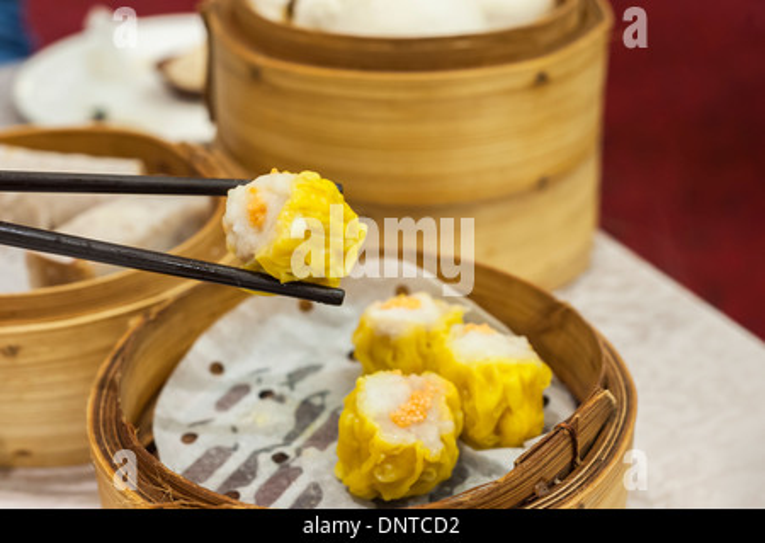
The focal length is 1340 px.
Prompt: Between the white plate at column 114, row 80 and the white parchment paper liner at column 293, row 404, what's the distance in centimetres?
Response: roughly 32.9 cm

Prompt: Report the depth value at the white parchment paper liner at column 293, row 404. Use centimetres.
Response: Roughly 46.2 cm.

Prompt: Taking the spot at pixel column 41, row 353 as the reference, how far behind it is the spot at pixel column 116, row 43 in depth in centimetres?
Response: by 28.0 cm

Prompt: distance the spot at pixel column 116, row 43 and the spot at pixel column 271, row 46
Use centimetres.
Response: Somewhere around 22.2 cm.

Prompt: How far from the camera would you say the spot at pixel column 337, row 368 is in centimetres?
Response: The depth is 47.7 cm.

Prompt: depth of the white plate at column 114, row 80
Use centimetres.
Response: Approximately 73.1 cm.

Prompt: Could you check if the spot at pixel column 271, row 46 is closer to the camera than 100 cm? (yes/no)
Response: yes

Prompt: Measure the spot at pixel column 337, row 368 to the spot at pixel column 41, row 353, straight line. Use centimetres.
Response: 10.2 cm or so.

